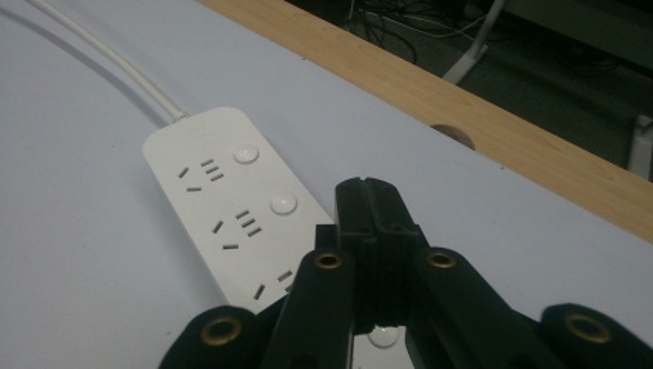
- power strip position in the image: (224,191)
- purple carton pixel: Not in view.
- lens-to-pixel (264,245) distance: 17.2 centimeters.
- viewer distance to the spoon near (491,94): Spoon not found.
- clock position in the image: Not in this picture.
